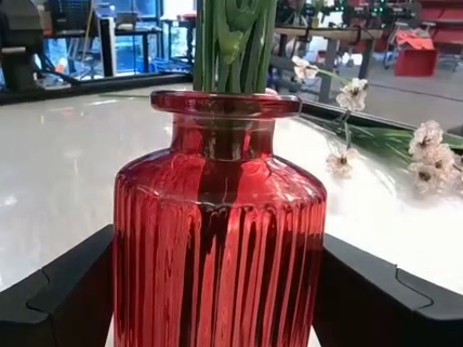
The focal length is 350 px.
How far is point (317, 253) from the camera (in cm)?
8.7
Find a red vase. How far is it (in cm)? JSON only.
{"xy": [221, 205], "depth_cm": 7.5}
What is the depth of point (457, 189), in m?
0.338
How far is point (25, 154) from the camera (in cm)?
42.1
